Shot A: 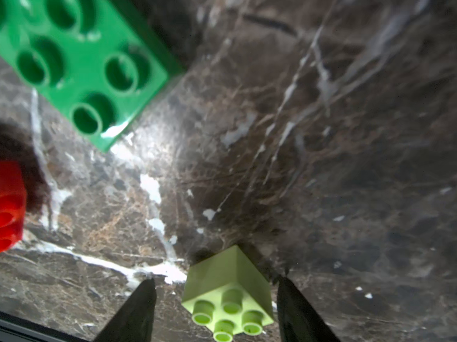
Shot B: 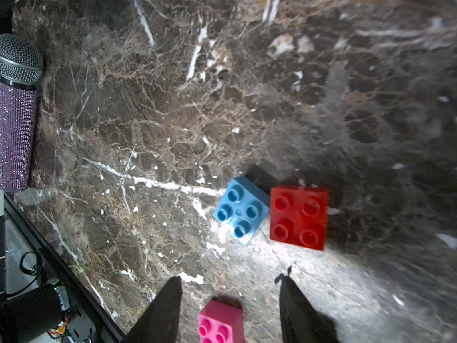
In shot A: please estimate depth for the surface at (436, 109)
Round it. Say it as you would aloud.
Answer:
seven centimetres
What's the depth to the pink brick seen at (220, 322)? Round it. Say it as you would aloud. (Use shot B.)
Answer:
fifteen centimetres
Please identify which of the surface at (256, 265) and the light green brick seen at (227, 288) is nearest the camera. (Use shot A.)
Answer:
the light green brick seen at (227, 288)
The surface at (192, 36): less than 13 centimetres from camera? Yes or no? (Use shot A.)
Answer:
yes
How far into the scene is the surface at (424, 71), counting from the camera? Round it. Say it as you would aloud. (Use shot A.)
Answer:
seven centimetres
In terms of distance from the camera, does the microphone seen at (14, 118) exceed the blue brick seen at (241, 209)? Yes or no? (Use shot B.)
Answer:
yes
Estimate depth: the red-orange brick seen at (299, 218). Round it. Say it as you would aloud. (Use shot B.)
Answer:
eleven centimetres
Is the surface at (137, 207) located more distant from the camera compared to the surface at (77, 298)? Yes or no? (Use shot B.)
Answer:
no
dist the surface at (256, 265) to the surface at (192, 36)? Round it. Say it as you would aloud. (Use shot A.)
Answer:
ten centimetres
